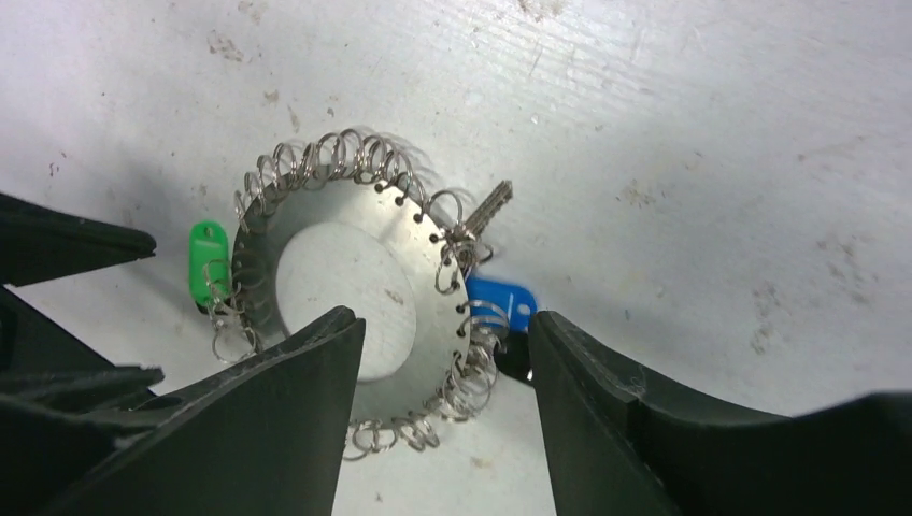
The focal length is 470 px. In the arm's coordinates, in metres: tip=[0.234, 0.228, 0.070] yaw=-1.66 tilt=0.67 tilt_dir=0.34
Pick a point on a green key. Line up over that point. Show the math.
Green key: at (210, 262)
Where the gripper would land: (491, 260)
Gap right in the picture ≈ -0.159 m
Gap up in the picture ≈ -0.015 m
Picture right, in the arm's axes = (cos(yaw), sin(yaw)) = (cos(-1.66), sin(-1.66)) = (-0.089, -0.996)
Picture up, in the arm's axes = (-sin(yaw), cos(yaw)) = (0.996, -0.089)
Move = gap right × picture right + gap up × picture up = -0.159 × (-0.089, -0.996) + (-0.015) × (0.996, -0.089) = (-0.001, 0.160) m
Goal = tip + move = (0.234, 0.228) + (-0.001, 0.160) = (0.233, 0.388) m
Distance to move = √((-0.001)² + 0.160²) = 0.160 m
Already lined up (within 0.02 m)? 0.160 ≥ 0.02, so no
